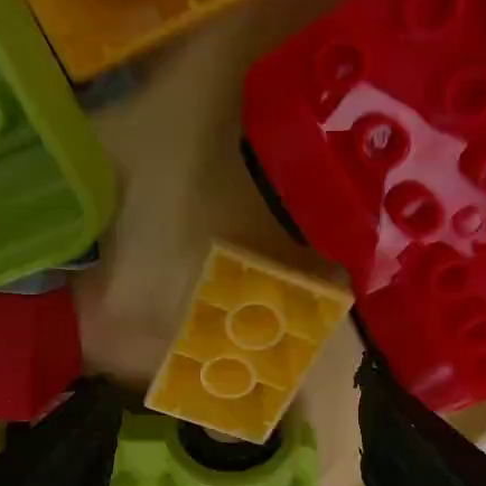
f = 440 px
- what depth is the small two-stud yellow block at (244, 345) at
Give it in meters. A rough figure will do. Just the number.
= 0.09
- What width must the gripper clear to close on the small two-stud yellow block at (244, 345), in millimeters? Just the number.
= 28
